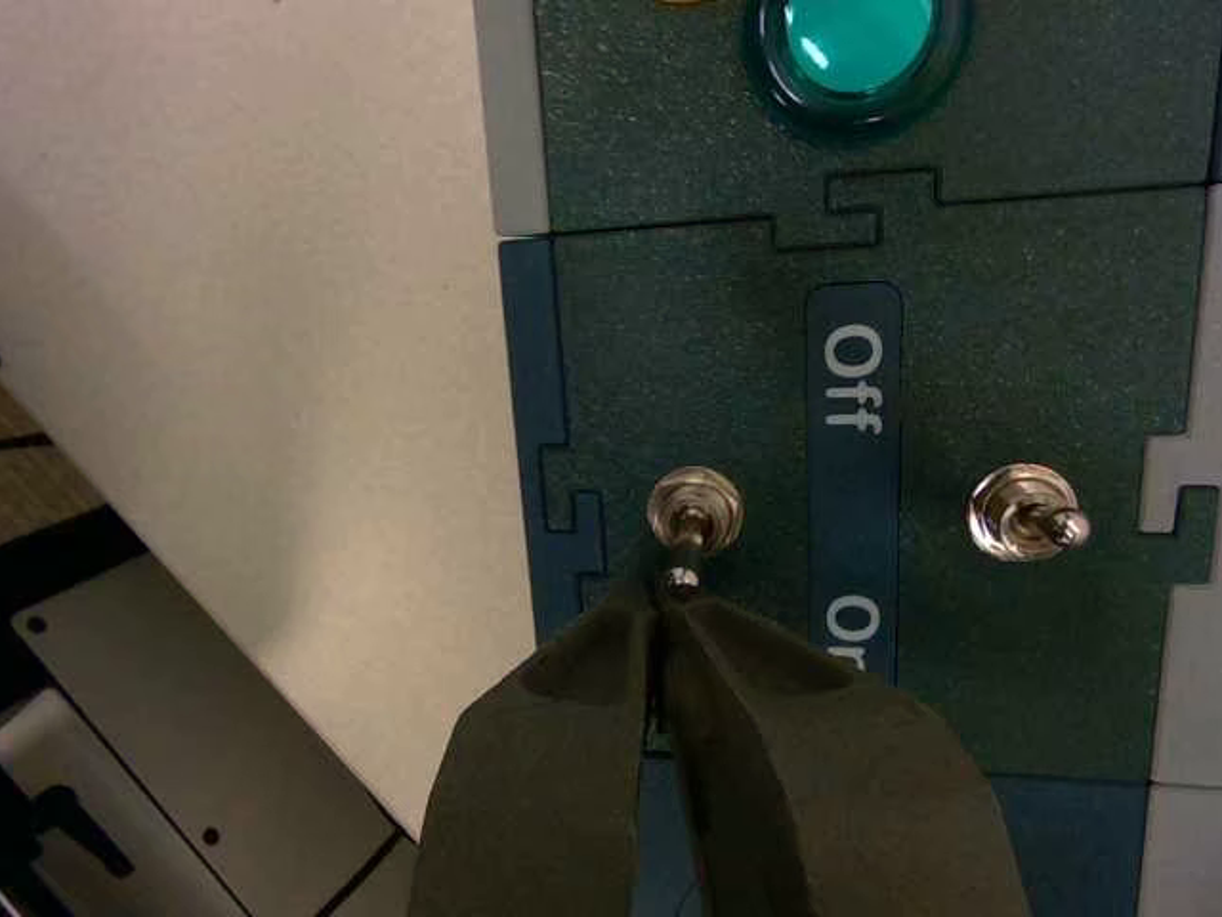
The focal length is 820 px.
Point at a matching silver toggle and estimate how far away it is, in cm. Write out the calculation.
Pixel: (1026, 512)
Endpoints: (1004, 467), (1040, 558)
Span in the image = √((1040 - 1004)² + (558 - 467)²) = 98 px
True span ≈ 1.6 cm
Depth = focal length × true span / span in the image = 820 × 1.6 / 98 = 13.4 cm
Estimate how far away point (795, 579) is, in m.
0.15
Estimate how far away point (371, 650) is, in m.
0.28
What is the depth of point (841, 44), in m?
0.12
